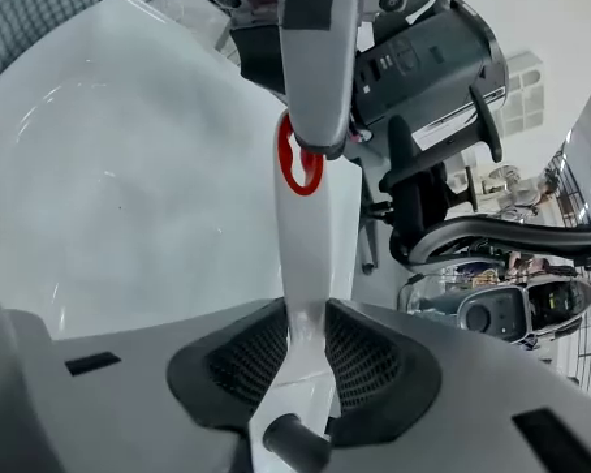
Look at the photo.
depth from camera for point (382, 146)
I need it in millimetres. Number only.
1265
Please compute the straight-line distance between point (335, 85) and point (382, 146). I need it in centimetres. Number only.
148.0
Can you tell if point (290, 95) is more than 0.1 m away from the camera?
No.
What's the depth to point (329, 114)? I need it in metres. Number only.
0.071
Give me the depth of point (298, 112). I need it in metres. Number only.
0.073
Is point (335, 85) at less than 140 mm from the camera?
Yes.
